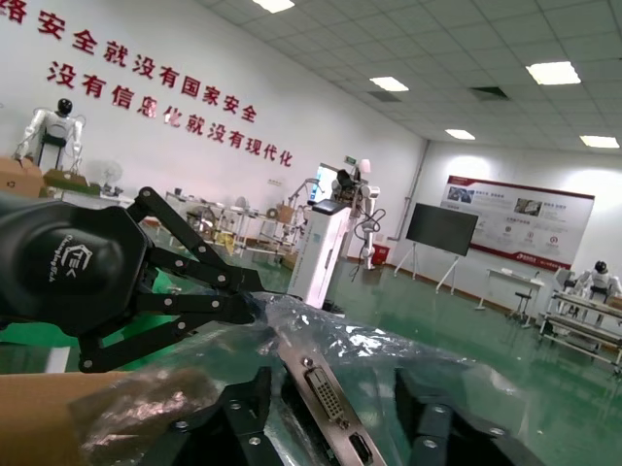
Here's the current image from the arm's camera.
- Locate the graphics card and estimate the distance from the camera (feet). If something is missing from the image, reply skip.
- column 327, row 391, 0.5 ft
- Between the point at column 100, row 286 and the point at column 570, row 316, what's closest to the camera? Tell me briefly.
- The point at column 100, row 286, I think.
